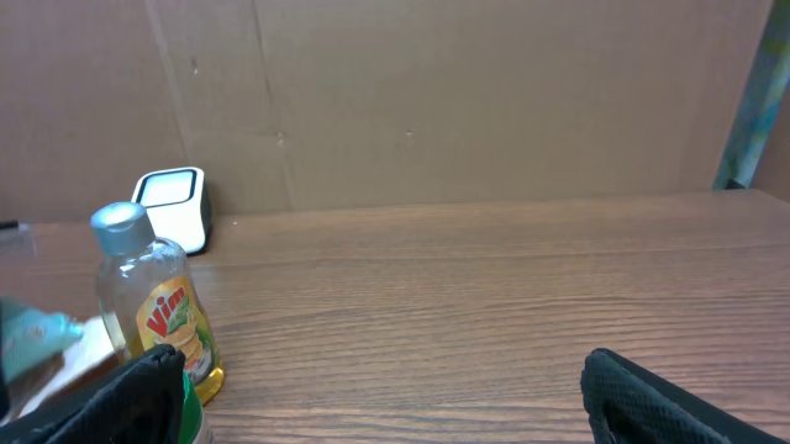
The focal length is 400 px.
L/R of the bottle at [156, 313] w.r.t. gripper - Left
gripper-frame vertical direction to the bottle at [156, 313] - Down
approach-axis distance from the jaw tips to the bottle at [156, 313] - 5.6 in
